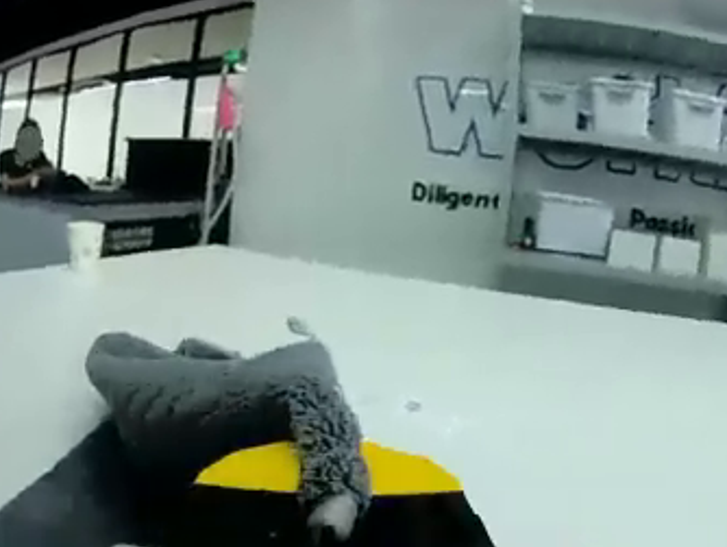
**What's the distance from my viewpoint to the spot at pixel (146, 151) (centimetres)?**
348.5 centimetres.

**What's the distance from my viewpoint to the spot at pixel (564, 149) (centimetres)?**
233.4 centimetres.

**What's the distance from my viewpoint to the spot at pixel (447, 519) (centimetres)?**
7.6 centimetres.

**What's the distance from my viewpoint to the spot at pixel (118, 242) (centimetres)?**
220.2 centimetres.

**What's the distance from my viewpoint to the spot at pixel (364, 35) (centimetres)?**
253.3 centimetres.

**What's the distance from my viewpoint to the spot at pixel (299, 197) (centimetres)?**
278.5 centimetres.

